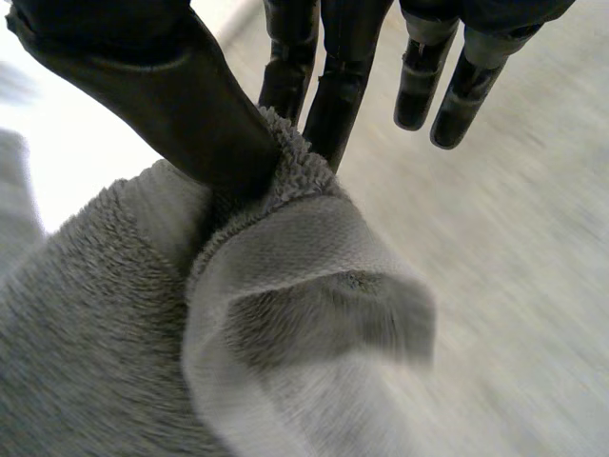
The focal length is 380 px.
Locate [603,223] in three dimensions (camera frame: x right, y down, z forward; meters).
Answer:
(0.390, -0.003, 0.479)

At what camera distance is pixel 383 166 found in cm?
64.4

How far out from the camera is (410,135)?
62.7 centimetres

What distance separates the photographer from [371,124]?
66.6cm

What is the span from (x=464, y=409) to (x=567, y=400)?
128 mm

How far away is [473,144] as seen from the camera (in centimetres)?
57.4

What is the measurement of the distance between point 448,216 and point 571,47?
0.938 feet

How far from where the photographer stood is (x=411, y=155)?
24.48 inches

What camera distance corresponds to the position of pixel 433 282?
57.9 cm

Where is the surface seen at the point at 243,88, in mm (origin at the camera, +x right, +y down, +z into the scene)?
(-132, -312, 850)

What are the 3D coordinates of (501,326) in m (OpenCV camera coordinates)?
(0.282, 0.142, 0.523)

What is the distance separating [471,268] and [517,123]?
0.730 ft

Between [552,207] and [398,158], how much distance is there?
0.236 meters

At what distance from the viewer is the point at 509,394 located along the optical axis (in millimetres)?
508

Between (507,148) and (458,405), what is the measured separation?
1.254ft

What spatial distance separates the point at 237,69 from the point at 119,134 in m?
0.391

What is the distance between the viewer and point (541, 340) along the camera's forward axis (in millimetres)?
497

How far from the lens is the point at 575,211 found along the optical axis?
1.628 ft
